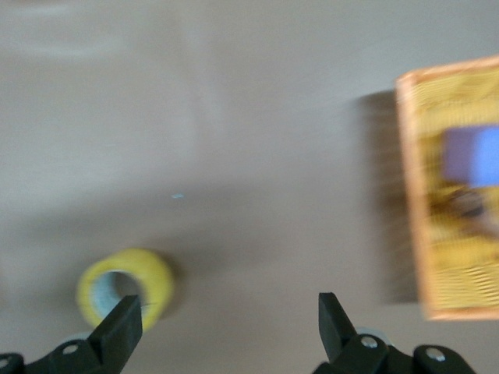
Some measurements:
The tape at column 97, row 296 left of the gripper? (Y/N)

Y

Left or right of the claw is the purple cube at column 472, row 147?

right

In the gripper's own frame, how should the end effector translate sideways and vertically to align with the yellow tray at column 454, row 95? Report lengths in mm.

right by 250 mm and up by 145 mm

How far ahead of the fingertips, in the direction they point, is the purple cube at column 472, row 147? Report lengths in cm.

16.6 cm

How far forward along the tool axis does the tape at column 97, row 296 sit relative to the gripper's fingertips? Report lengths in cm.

24.5 cm

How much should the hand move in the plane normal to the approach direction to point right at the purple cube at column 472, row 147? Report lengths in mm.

right by 250 mm and up by 85 mm

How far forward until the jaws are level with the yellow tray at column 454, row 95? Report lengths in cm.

20.0 cm

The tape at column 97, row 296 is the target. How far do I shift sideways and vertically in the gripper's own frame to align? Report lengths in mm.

left by 202 mm and down by 121 mm

